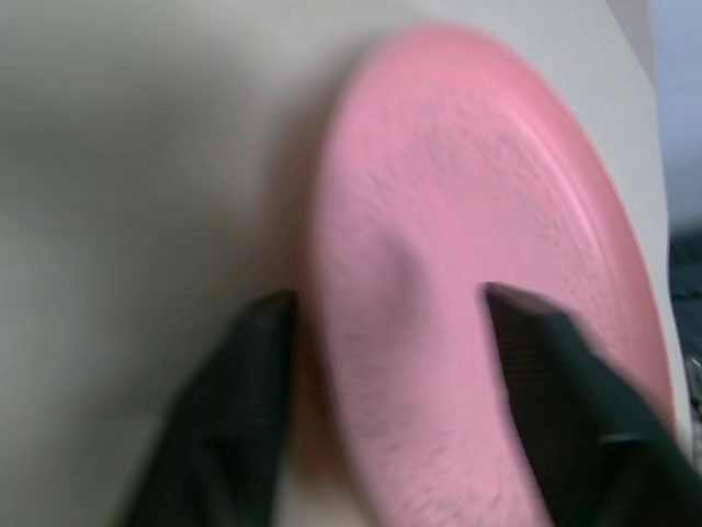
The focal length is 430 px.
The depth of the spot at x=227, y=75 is 11 cm.
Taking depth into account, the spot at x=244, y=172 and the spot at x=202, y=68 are 3 cm apart.
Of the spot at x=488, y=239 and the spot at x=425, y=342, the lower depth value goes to the spot at x=425, y=342.
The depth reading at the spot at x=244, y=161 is 10 cm.
